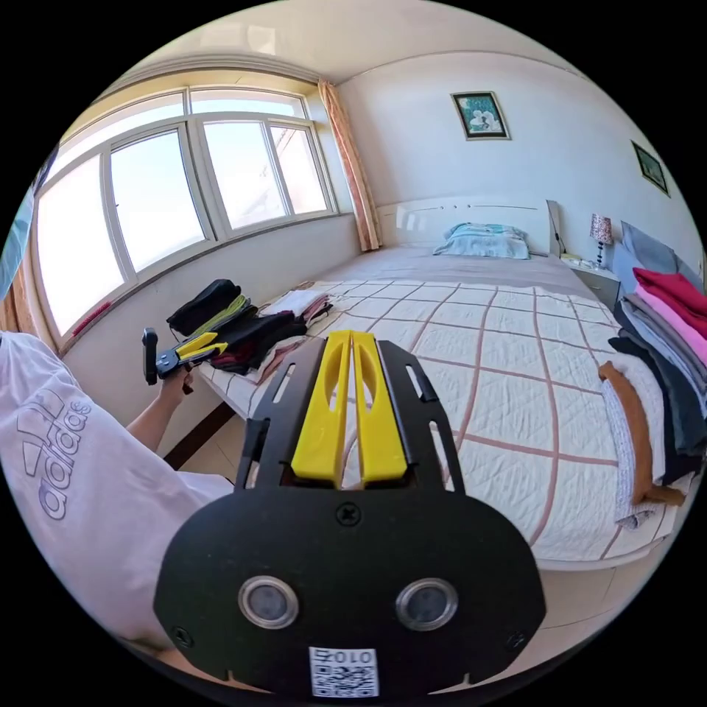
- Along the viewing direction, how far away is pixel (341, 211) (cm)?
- Depth: 211.3 cm.
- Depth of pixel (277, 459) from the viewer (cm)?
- Maybe 6.1 cm.
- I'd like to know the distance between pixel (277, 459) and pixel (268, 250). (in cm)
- approx 178.4 cm
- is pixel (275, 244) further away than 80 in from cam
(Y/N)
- N.
